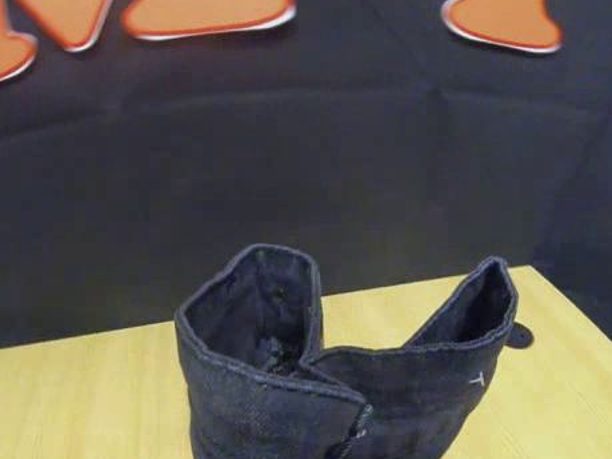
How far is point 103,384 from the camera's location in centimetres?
42.2

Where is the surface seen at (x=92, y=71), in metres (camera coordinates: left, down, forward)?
(0.189, -0.182, 0.345)

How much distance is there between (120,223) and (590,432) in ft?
1.876

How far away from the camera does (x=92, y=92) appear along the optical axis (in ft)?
1.169

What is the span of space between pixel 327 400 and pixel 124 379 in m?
0.441

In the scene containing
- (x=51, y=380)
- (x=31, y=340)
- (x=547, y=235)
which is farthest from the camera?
(x=547, y=235)

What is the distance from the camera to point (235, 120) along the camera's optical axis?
0.405 meters

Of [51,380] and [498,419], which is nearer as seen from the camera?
[498,419]

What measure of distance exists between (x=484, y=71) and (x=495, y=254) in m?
0.315

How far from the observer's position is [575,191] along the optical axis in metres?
0.569

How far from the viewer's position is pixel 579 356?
450mm

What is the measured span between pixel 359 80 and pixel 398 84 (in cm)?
4.2

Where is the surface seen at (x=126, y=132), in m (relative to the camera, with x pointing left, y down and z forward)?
(0.169, -0.116, 0.386)

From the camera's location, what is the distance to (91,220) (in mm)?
429

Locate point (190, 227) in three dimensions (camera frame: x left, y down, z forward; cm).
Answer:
(12.7, -0.5, 46.1)

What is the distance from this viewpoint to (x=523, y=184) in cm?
53.5

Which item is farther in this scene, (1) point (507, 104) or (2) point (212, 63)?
(1) point (507, 104)

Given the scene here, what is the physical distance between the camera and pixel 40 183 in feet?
1.284

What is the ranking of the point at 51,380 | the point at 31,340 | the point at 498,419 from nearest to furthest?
the point at 498,419 → the point at 51,380 → the point at 31,340

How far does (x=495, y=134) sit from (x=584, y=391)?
355mm

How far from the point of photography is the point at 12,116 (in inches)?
13.59

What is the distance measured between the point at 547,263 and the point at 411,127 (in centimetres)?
40.5
